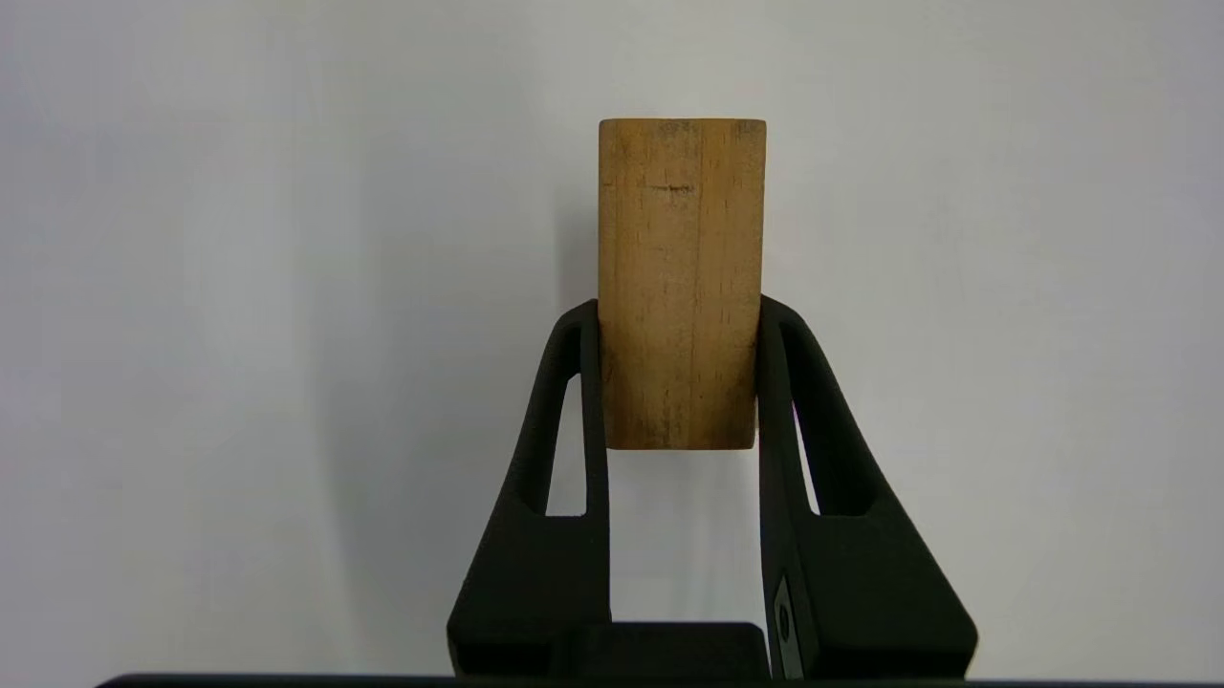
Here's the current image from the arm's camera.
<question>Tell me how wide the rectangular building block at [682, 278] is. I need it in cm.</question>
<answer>Approx. 3.2 cm.</answer>
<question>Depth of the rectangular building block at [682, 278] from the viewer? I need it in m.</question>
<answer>Approx. 0.122 m.</answer>
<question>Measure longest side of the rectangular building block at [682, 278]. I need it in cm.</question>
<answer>Approx. 6.6 cm.</answer>
